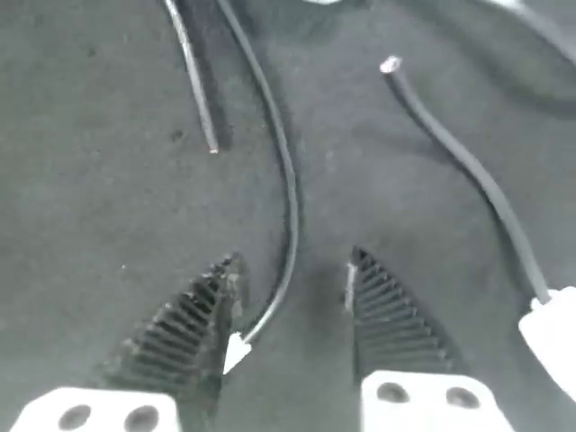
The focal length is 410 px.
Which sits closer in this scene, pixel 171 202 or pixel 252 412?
pixel 171 202

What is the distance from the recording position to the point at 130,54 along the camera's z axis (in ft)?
0.403

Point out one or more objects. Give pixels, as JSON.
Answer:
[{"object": "thin cable", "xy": [289, 180]}]

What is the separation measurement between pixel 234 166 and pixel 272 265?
4.0 cm

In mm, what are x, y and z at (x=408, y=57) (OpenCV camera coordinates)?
(41, -50, 134)

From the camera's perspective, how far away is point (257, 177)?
0.140 meters

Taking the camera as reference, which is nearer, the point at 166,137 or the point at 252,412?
the point at 166,137

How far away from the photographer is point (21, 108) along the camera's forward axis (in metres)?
0.124

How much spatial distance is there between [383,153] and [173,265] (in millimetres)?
85

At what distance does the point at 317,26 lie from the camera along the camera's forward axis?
0.417 ft

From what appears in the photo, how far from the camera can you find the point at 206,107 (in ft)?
0.424

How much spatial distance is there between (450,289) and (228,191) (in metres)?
0.098

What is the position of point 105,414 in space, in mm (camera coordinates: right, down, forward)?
(-31, 35, 71)

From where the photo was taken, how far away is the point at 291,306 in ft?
0.521

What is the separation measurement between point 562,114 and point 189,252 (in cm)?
14.3

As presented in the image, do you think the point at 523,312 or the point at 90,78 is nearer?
the point at 90,78

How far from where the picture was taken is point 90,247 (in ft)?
0.462

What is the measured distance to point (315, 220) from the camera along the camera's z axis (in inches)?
5.85
